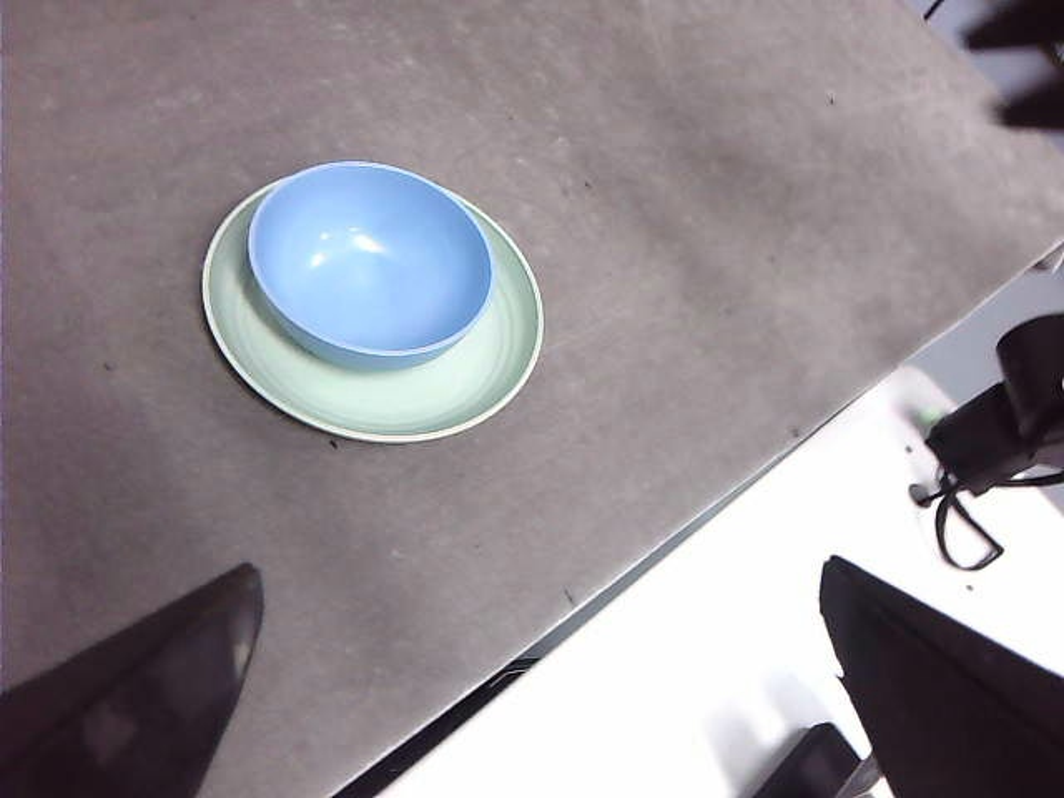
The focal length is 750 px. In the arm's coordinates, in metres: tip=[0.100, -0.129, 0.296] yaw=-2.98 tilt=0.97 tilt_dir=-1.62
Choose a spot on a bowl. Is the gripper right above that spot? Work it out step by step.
Bowl: pixel (369, 260)
Going straight down, the gripper lands at: (370, 788)
Offset right in the picture ≈ -0.041 m
Offset up in the picture ≈ 0.296 m
Picture right, in the arm's axes = (cos(yaw), sin(yaw)) = (cos(-2.98), sin(-2.98)) = (-0.987, -0.161)
Picture up, in the arm's axes = (-sin(yaw), cos(yaw)) = (0.161, -0.987)
Move = offset right × picture right + offset up × picture up = -0.041 × (-0.987, -0.161) + 0.296 × (0.161, -0.987) = (0.088, -0.286) m
New position = tip + move = (0.100, -0.129) + (0.088, -0.286) = (0.188, -0.415) m
Distance to move = √(0.088² + (-0.286)²) = 0.299 m
Lined up (within 0.02 m)? 0.299 ≥ 0.02, so no
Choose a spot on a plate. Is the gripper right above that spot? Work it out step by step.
Plate: pixel (434, 379)
Going straight down, the gripper lands at: (370, 788)
Offset right in the picture ≈ 0.008 m
Offset up in the picture ≈ 0.219 m
Picture right, in the arm's axes = (cos(yaw), sin(yaw)) = (cos(-2.98), sin(-2.98)) = (-0.987, -0.161)
Picture up, in the arm's axes = (-sin(yaw), cos(yaw)) = (0.161, -0.987)
Move = offset right × picture right + offset up × picture up = 0.008 × (-0.987, -0.161) + 0.219 × (0.161, -0.987) = (0.027, -0.217) m
New position = tip + move = (0.100, -0.129) + (0.027, -0.217) = (0.127, -0.346) m
Distance to move = √(0.027² + (-0.217)²) = 0.219 m
Lined up (within 0.02 m)? 0.219 ≥ 0.02, so no
